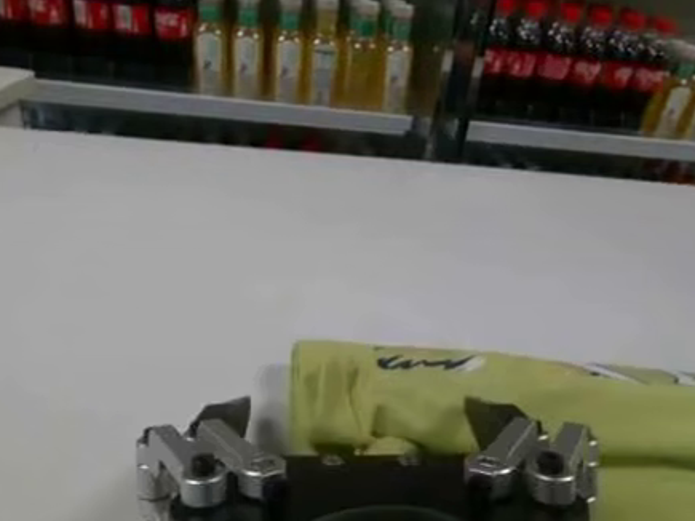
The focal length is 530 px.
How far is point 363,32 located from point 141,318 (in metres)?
0.874

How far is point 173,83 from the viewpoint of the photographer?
99.6 centimetres

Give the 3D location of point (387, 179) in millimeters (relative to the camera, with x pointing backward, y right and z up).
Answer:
(-527, 39, 79)

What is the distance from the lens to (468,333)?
32.2 cm

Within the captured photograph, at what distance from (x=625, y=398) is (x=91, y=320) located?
0.275 meters

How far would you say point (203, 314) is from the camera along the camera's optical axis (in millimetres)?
298

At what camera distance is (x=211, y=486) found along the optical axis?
0.484ft

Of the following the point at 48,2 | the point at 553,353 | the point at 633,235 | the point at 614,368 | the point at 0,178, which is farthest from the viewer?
the point at 48,2

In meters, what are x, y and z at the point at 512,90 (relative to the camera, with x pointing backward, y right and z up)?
(-1.100, 0.335, 0.346)

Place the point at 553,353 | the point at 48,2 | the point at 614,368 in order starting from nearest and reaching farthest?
1. the point at 614,368
2. the point at 553,353
3. the point at 48,2

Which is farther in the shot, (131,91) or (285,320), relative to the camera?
(131,91)

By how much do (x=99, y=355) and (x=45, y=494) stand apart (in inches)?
3.12

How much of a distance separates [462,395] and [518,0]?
1.020 metres

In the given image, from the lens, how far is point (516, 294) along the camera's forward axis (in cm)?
36.9

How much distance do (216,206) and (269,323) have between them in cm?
15.6

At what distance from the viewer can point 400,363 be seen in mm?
263

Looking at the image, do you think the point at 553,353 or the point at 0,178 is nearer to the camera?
the point at 553,353

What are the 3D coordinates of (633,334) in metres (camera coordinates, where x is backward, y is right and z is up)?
(-0.348, 0.187, -0.049)

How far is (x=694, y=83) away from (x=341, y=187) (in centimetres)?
103.5

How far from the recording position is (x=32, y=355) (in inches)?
9.79

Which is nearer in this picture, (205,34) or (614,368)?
(614,368)

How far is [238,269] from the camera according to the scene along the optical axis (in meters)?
0.345

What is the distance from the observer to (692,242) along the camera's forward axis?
1.647ft
